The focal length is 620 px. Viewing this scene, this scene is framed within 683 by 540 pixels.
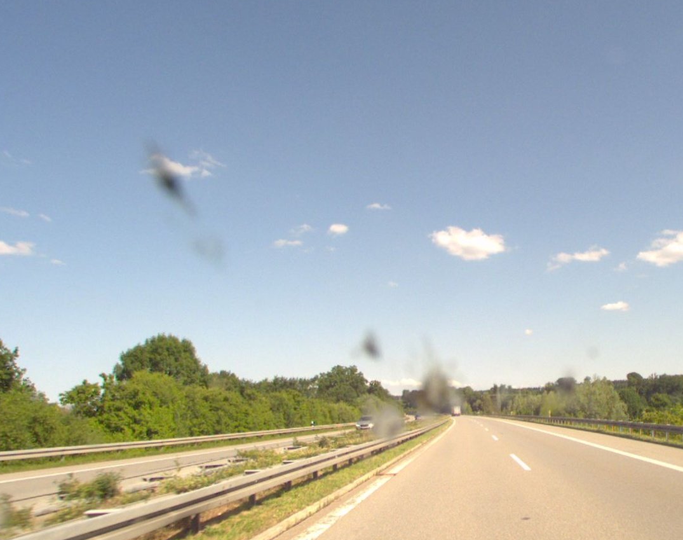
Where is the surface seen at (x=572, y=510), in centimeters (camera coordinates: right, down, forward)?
(346, 350, 837)

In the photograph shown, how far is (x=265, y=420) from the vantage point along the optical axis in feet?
187

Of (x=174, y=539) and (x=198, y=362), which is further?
(x=198, y=362)

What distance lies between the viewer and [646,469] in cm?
1333

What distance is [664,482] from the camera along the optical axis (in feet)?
35.8

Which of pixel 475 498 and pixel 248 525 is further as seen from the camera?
pixel 475 498

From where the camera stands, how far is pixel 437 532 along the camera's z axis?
7355mm

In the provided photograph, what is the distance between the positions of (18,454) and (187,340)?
49178mm

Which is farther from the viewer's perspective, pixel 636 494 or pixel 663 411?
pixel 663 411

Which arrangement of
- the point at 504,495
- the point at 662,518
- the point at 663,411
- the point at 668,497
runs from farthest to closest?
the point at 663,411 → the point at 504,495 → the point at 668,497 → the point at 662,518

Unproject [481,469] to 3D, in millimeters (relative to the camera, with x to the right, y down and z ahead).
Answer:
(3751, 5165, 15552)

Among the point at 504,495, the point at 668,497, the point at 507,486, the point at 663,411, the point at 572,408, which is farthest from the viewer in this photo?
the point at 572,408

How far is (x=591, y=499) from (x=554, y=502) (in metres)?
0.75

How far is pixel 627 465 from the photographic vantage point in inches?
574

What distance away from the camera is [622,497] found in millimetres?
9306

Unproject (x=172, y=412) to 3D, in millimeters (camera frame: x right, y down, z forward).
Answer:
(-10425, 9058, 41027)

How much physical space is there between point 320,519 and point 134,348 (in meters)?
65.0

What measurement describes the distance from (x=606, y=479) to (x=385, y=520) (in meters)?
6.22

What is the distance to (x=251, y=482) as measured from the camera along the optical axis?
8824 mm

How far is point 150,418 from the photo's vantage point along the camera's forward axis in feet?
125

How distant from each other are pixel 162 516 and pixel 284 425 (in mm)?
57990

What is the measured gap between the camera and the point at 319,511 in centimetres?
963

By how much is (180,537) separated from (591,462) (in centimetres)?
1221
